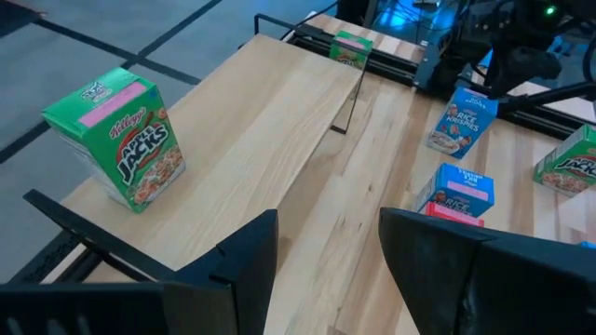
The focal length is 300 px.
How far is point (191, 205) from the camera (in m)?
0.319
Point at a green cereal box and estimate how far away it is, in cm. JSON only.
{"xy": [110, 120], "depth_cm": 22.4}
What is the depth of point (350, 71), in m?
0.490
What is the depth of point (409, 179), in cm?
56.4
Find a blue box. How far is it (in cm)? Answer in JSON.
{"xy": [468, 115], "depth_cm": 53.0}
